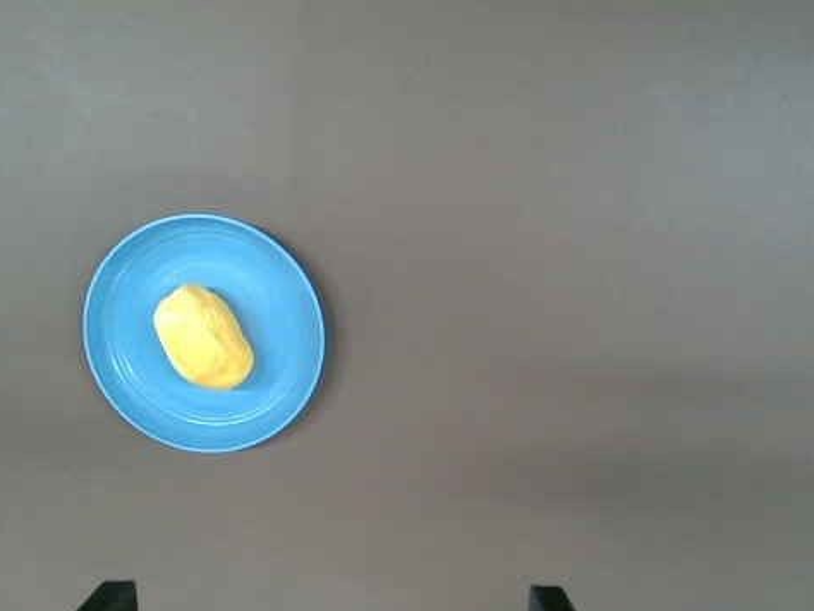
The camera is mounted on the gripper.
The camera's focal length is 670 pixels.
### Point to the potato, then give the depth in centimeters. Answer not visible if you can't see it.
(203, 337), 51.5 cm

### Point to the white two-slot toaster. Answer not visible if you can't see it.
not visible

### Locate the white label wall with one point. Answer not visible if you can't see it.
not visible

